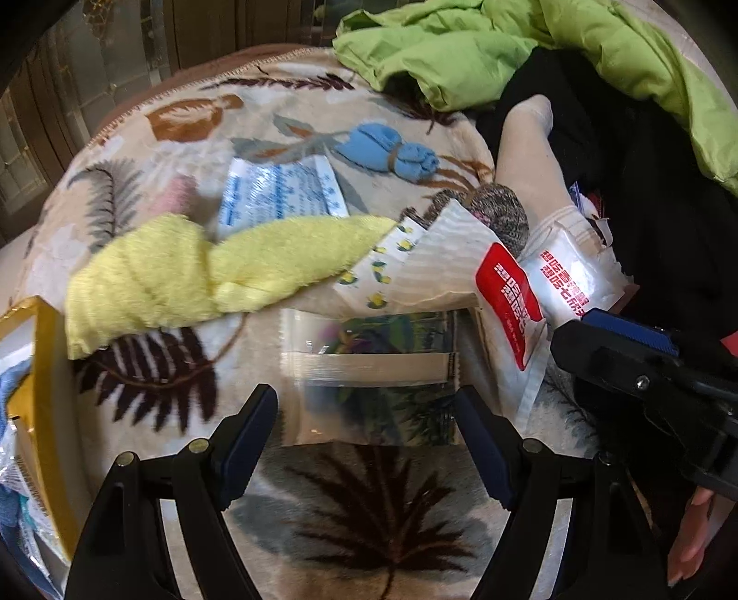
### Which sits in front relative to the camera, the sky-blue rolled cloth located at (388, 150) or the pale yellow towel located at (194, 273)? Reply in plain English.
Between the sky-blue rolled cloth located at (388, 150) and the pale yellow towel located at (194, 273), the lens is nearest to the pale yellow towel.

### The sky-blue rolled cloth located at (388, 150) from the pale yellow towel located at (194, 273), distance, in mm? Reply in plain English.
The vector from the sky-blue rolled cloth located at (388, 150) to the pale yellow towel located at (194, 273) has a length of 172 mm.

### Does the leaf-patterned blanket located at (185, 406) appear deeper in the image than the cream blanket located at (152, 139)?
no

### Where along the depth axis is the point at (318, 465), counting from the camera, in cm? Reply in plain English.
The point at (318, 465) appears at a camera distance of 12.7 cm.

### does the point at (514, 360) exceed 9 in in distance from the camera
no

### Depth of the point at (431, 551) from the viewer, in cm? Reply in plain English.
The point at (431, 551) appears at a camera distance of 11.1 cm.

